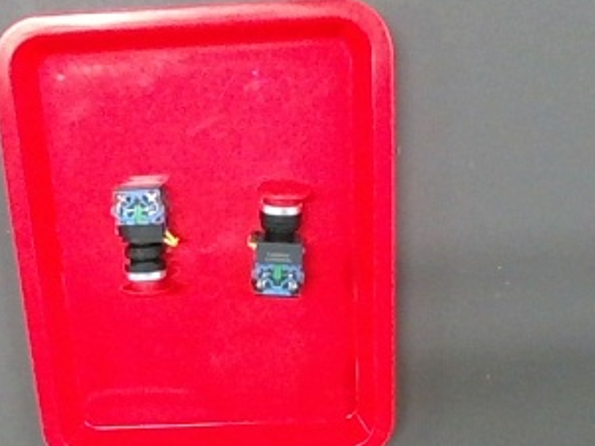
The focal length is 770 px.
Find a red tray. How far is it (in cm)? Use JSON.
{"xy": [202, 389], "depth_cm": 59.6}
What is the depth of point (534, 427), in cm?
59.9
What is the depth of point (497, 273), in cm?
56.3
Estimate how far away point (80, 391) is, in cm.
59.7
